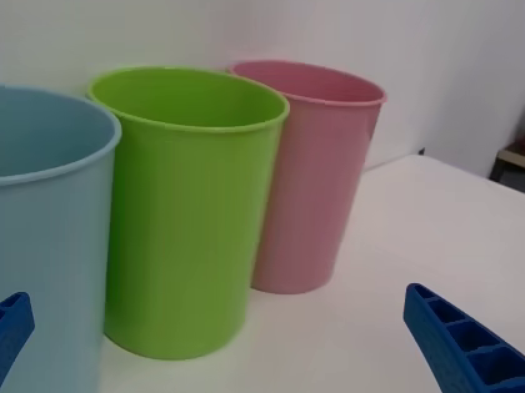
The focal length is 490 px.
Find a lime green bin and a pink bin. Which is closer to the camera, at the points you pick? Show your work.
Lime green bin: at (188, 213), depth: about 36.6 cm
Pink bin: at (306, 175), depth: about 47.5 cm
Depths: 36.6 < 47.5
Closer to the camera: lime green bin
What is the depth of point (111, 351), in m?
0.432
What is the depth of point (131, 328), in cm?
42.1
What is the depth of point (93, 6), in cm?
41.0
